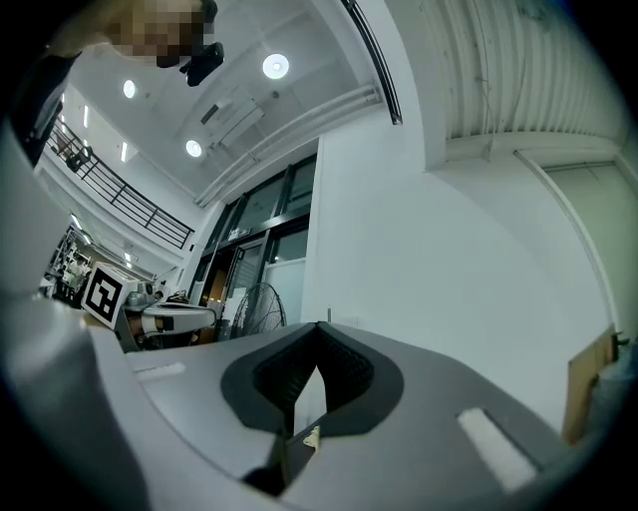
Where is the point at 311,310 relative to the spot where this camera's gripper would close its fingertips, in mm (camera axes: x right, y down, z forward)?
(-51, 361, 895)

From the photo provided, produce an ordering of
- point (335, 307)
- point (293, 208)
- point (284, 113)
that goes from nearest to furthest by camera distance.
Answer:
1. point (335, 307)
2. point (293, 208)
3. point (284, 113)

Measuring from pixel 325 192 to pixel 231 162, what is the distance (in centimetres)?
394.8

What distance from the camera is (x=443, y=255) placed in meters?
0.755

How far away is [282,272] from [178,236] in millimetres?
4078

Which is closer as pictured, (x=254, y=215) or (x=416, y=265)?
(x=416, y=265)

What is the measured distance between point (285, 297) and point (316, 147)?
2.965m

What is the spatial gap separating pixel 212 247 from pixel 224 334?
6.975 ft

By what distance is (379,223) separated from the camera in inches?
42.27

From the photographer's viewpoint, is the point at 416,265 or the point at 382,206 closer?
the point at 416,265

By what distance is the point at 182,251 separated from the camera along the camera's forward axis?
3.421m

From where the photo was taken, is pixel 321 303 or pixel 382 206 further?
pixel 382 206

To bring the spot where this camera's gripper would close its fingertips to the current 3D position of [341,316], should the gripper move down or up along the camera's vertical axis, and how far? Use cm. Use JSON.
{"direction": "down", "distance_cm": 35.8}

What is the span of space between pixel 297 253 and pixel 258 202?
208.6 centimetres

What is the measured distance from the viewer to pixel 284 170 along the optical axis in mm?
3257

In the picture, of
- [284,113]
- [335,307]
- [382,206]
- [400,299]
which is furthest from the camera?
[284,113]

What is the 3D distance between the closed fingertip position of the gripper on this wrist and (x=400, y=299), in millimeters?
847

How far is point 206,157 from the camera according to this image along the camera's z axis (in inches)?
136.04

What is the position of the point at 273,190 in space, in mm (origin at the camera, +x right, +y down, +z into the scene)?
(-1022, -1348, 3131)

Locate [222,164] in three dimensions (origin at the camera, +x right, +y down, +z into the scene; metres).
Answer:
(-2.904, -2.600, 3.697)

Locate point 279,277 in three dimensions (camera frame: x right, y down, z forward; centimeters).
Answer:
(-47.8, 32.0, 174.6)

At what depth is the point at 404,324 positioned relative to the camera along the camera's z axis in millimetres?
708

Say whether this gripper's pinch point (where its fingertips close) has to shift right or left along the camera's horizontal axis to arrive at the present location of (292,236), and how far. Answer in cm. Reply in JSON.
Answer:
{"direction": "left", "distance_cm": 37.7}

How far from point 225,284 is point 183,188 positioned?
13.159ft

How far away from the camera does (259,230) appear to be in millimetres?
2267

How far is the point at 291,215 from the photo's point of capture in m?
2.044

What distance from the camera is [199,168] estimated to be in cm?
382.0
